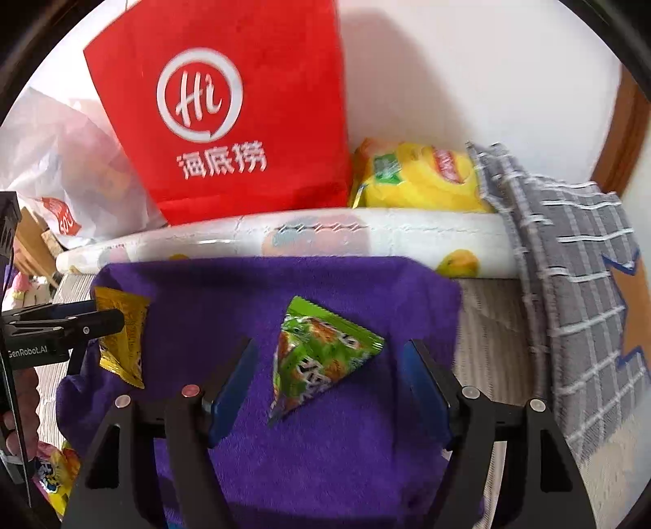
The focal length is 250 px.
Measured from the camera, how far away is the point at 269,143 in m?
0.173

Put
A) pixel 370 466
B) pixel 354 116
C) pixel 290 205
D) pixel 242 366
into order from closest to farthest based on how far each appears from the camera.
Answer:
1. pixel 242 366
2. pixel 370 466
3. pixel 290 205
4. pixel 354 116

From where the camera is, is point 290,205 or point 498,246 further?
point 290,205

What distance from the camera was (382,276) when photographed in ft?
0.595

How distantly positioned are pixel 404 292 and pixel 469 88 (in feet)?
0.885

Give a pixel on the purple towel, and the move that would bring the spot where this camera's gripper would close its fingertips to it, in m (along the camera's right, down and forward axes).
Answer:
[326, 467], offset (-0.004, 0.086, -0.002)

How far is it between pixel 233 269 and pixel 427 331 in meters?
0.155

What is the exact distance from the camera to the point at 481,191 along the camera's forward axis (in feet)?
0.741

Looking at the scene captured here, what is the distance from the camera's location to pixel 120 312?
14.3cm

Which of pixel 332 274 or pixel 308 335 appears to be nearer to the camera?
pixel 308 335

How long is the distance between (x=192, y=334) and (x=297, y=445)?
0.420ft

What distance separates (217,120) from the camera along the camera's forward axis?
0.156 metres

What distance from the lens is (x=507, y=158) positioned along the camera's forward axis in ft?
0.528

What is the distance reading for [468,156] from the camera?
24.7 centimetres

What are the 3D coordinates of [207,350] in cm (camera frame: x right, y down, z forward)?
(-10.1, 6.1, 18.2)

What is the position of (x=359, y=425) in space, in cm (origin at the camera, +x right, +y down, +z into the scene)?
(1.9, 9.7, 14.2)

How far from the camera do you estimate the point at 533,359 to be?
0.147m

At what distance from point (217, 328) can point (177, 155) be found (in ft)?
0.543
